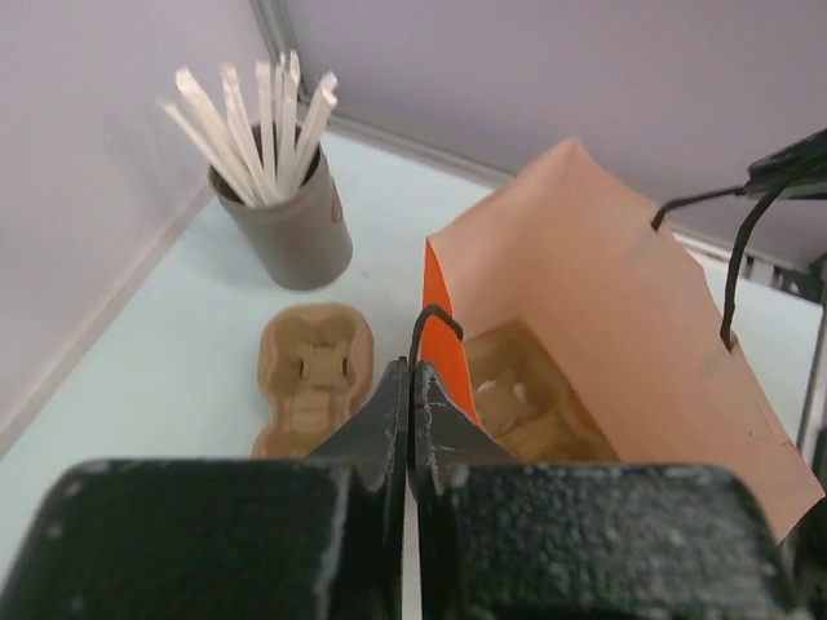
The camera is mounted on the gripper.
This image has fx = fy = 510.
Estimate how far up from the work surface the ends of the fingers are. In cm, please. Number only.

36.1

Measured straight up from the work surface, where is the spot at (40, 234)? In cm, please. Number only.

11.9

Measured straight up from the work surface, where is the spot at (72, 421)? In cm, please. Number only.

0.0

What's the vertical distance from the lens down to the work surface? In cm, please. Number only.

50.3

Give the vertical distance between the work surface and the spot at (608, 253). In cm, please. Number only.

23.7

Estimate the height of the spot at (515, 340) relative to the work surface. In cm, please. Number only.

9.7

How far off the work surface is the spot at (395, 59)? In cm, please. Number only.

7.7

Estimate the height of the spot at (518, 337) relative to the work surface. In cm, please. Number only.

9.9

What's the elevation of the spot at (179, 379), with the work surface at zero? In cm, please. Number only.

0.0

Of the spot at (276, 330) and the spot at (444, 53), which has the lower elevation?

spot at (276, 330)

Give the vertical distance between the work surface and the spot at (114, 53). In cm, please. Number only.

19.0

